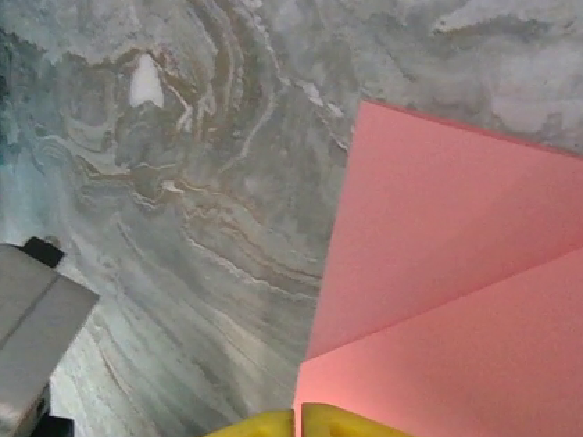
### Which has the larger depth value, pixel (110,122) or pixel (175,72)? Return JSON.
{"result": "pixel (110,122)"}

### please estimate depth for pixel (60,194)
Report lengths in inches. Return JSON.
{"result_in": 9.4}

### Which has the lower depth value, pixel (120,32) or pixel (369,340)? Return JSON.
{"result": "pixel (369,340)"}

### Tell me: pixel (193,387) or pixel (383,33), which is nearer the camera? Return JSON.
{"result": "pixel (383,33)"}

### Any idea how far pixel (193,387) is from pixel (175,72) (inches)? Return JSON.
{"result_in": 4.0}

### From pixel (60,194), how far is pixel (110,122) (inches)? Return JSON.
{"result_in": 2.2}

